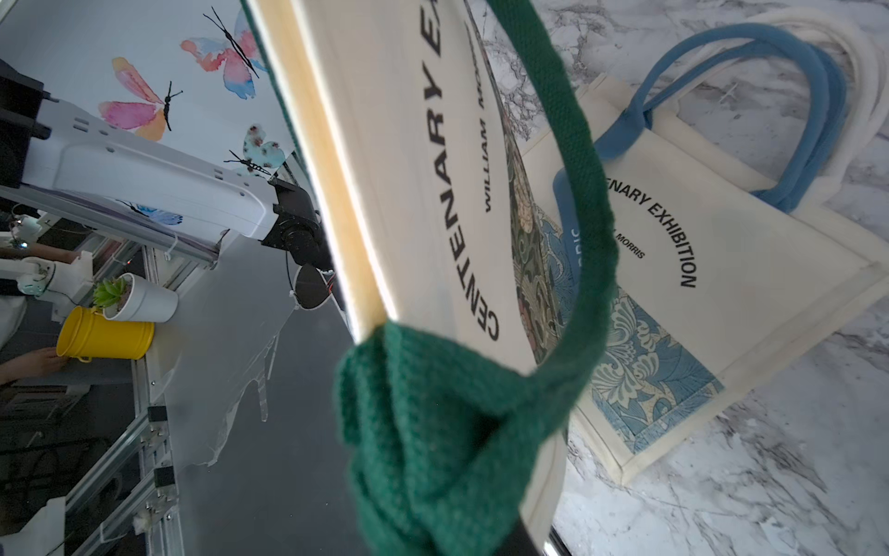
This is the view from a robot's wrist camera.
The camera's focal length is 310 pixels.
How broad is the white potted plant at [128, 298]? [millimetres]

About 88 mm.

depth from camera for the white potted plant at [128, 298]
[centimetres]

I'd say 62.0 cm.

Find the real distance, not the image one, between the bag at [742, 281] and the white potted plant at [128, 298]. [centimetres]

98.3 cm

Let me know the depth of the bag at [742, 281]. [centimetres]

Its depth is about 30.9 cm.

